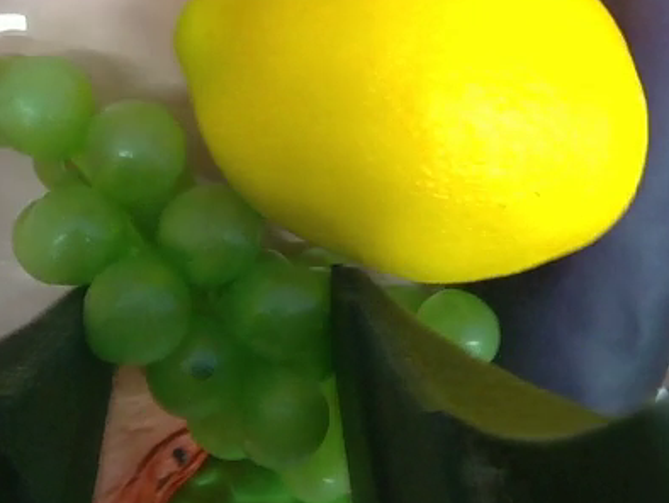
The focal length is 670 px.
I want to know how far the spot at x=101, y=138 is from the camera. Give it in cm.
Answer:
11.8cm
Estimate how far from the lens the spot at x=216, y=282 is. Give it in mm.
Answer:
125mm
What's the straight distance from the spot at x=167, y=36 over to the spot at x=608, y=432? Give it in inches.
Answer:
4.8in
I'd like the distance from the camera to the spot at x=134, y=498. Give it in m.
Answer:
0.158m
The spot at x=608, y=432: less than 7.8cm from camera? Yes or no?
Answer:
yes
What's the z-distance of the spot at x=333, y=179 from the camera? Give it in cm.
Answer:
10.8cm
